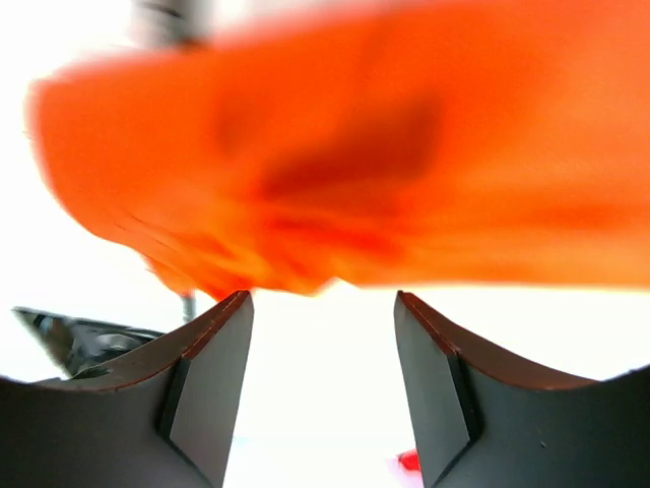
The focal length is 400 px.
In this image, the spot at x=374, y=141 is behind the spot at x=139, y=472 by roughly 7.9 centimeters.
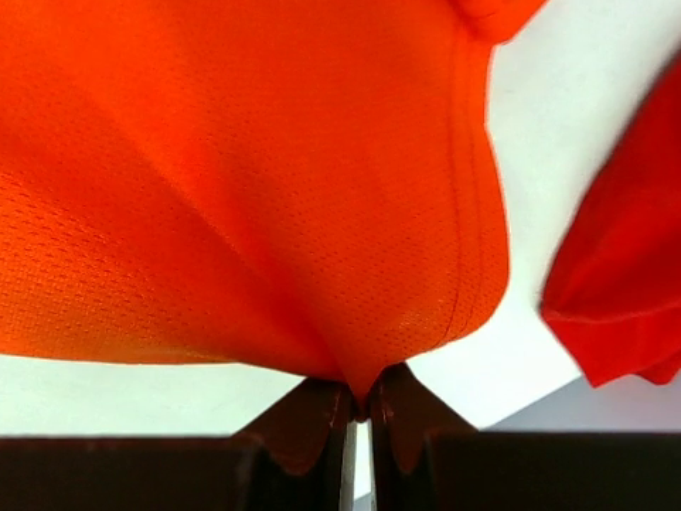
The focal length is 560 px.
In this image, the spot at x=494, y=391 is behind the spot at x=305, y=372 by roughly 23.9 centimeters.
